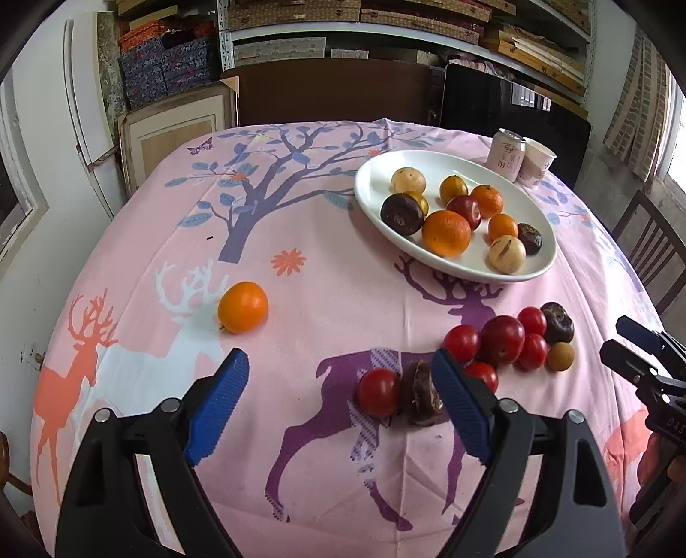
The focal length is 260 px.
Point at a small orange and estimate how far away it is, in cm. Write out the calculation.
Pixel: (244, 304)
Opposite edges: (229, 288), (255, 326)
Apparent size = sqrt((255 - 229)^2 + (326 - 288)^2) = 46 px
Real size ≈ 3.4 cm
Depth = focal length * real size / apparent size = 260 * 3.4 / 46 = 19.2 cm
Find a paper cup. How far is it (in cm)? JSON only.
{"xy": [539, 157], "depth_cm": 32.8}
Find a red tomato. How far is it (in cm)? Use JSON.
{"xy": [377, 394], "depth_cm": 14.7}
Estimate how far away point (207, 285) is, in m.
0.22
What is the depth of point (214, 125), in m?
0.88
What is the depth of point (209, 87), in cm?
77.4
